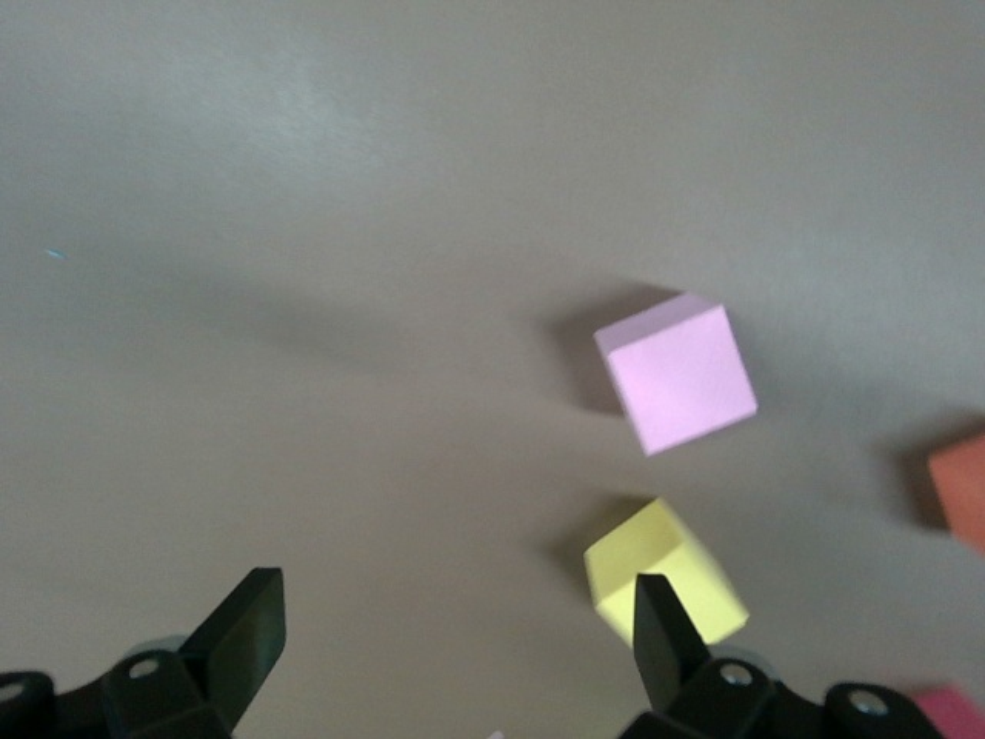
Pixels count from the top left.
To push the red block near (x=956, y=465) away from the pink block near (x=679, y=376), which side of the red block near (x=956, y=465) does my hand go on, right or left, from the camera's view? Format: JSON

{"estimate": "left"}

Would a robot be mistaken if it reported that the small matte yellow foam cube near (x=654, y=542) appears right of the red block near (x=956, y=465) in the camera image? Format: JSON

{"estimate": "yes"}

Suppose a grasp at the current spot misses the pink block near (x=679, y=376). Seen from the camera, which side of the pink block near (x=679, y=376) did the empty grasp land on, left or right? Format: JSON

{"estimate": "left"}

